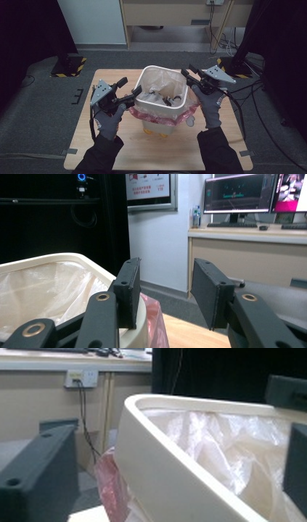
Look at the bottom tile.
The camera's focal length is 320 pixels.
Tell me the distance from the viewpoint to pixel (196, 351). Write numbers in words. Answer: one hundred fifty-two centimetres
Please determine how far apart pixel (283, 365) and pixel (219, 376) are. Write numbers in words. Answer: thirty-five centimetres
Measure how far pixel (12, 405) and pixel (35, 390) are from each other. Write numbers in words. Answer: twelve centimetres
